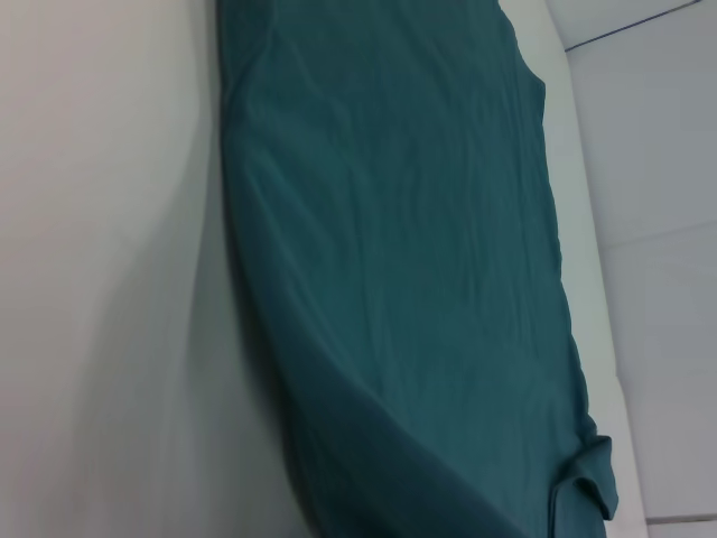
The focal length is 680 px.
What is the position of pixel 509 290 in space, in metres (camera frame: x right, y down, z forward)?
(0.117, 0.013, 0.507)

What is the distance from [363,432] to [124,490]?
8.7 centimetres

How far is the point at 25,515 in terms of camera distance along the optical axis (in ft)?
0.47

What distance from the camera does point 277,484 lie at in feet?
0.72

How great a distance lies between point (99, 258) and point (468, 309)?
27.7cm

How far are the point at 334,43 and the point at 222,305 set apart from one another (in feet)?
0.55

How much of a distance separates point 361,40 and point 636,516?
2.147ft

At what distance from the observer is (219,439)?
0.662 ft

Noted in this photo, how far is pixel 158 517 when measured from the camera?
0.18 meters

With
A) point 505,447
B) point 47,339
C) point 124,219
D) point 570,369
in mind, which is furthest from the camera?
point 570,369

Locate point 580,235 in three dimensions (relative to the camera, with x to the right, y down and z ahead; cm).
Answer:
(29.4, -4.8, 87.8)

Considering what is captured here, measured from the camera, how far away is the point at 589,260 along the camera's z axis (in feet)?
2.95

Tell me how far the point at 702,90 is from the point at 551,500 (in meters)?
0.76

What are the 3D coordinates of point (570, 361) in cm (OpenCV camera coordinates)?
(19.9, 8.0, 62.1)

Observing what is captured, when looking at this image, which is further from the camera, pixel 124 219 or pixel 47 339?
pixel 124 219

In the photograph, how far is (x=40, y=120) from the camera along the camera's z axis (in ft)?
0.56

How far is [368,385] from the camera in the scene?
28.1 cm

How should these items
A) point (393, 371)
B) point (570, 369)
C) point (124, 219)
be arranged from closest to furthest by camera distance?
point (124, 219) → point (393, 371) → point (570, 369)

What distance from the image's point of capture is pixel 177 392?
0.19 meters

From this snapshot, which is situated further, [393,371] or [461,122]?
[461,122]

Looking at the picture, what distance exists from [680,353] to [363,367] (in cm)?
73.0

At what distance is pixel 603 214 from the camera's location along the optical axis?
3.330ft
